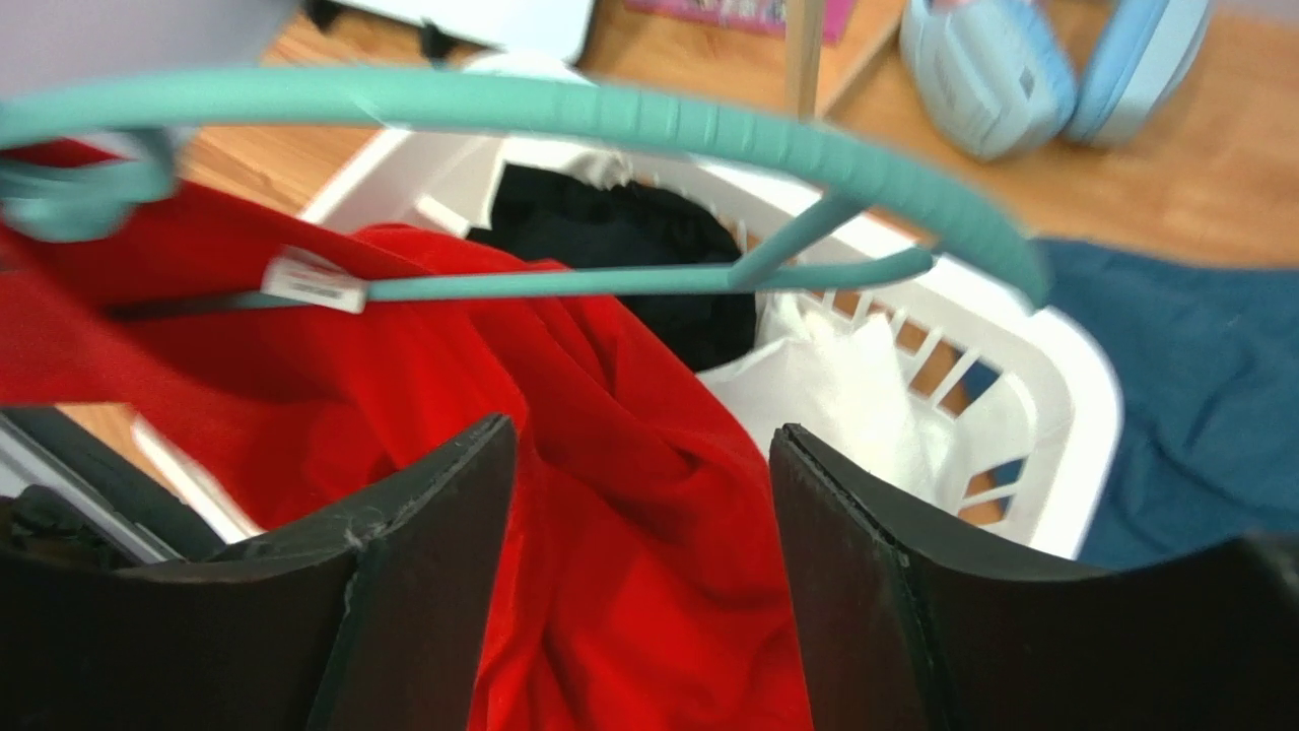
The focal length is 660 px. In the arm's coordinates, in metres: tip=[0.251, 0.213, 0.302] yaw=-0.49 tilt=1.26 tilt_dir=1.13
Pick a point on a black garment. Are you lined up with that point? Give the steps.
Black garment: at (565, 221)
Where the gripper would land if it went straight down: (686, 507)
Error right in the image ≈ -0.073 m
Error up in the image ≈ 0.177 m
Image right, in the arm's axes = (cos(yaw), sin(yaw)) = (cos(-0.49), sin(-0.49)) = (0.882, -0.471)
Image up, in the arm's axes = (-sin(yaw), cos(yaw)) = (0.471, 0.882)
Move = error right * image right + error up * image up = -0.073 * (0.882, -0.471) + 0.177 * (0.471, 0.882) = (0.019, 0.190) m
Target = tip + move = (0.251, 0.213) + (0.019, 0.190) = (0.270, 0.403) m
Distance to move = sqrt(0.019^2 + 0.190^2) = 0.191 m
Lined up (within 0.02 m)? 0.191 >= 0.02, so no
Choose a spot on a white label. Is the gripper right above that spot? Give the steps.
White label: at (304, 280)
Where the gripper would land if it went straight down: (686, 507)
Error right in the image ≈ -0.089 m
Error up in the image ≈ 0.046 m
Image right, in the arm's axes = (cos(yaw), sin(yaw)) = (cos(-0.49), sin(-0.49)) = (0.882, -0.471)
Image up, in the arm's axes = (-sin(yaw), cos(yaw)) = (0.471, 0.882)
Move = error right * image right + error up * image up = -0.089 * (0.882, -0.471) + 0.046 * (0.471, 0.882) = (-0.057, 0.082) m
Target = tip + move = (0.251, 0.213) + (-0.057, 0.082) = (0.194, 0.295) m
Distance to move = sqrt((-0.057)^2 + 0.082^2) = 0.100 m
Lined up (within 0.02 m)? 0.100 >= 0.02, so no
